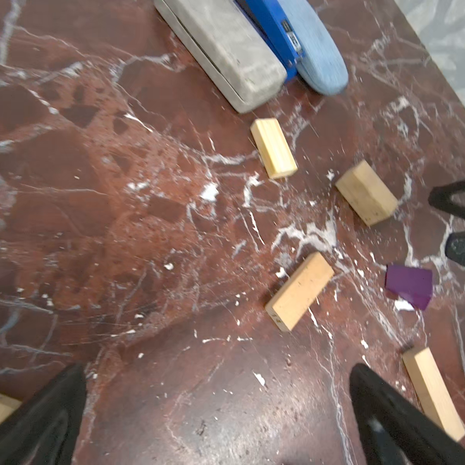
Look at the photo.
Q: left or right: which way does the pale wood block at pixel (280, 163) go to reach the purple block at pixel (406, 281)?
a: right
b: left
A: a
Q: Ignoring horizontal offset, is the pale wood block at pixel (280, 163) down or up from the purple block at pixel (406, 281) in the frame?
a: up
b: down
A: a
